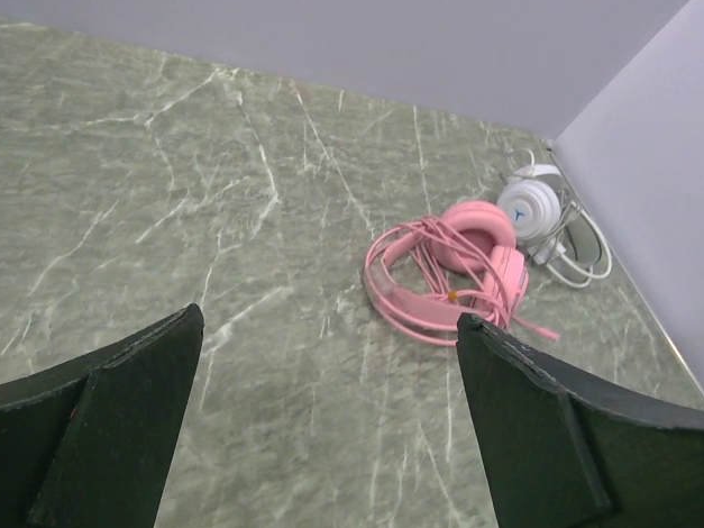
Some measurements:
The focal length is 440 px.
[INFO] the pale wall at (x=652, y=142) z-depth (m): 0.822
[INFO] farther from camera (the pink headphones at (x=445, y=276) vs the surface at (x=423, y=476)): pink headphones at (x=445, y=276)
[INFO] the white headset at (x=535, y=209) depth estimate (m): 0.642
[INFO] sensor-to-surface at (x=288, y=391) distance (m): 0.424
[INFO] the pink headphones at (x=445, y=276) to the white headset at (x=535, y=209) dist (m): 0.175
